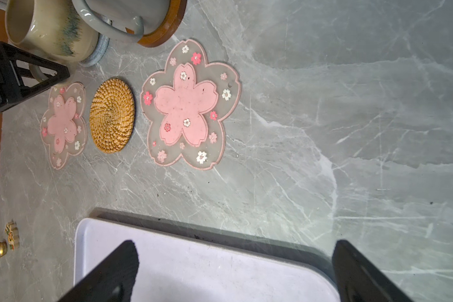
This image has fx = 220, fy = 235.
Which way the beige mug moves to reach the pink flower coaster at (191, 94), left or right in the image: right.
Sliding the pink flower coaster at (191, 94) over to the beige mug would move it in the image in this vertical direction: up.
